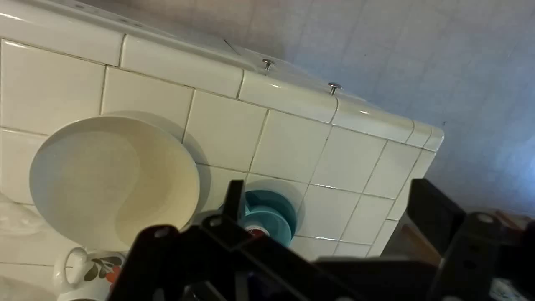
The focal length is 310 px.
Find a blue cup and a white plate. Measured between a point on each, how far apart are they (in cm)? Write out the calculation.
Blue cup: pixel (278, 224), depth ≈ 47.8 cm
White plate: pixel (104, 176), depth ≈ 44.2 cm
Offset across the image ≈ 26.3 cm
Depth offset = 47.8 - 44.2 = 3.6 cm
Distance = sqrt(offset across the image^2 + depth offset^2) = sqrt(26.3^2 + 3.6^2) = 26.5 cm
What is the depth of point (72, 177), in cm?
42.8
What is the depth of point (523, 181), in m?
1.982
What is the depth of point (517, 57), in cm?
156.3
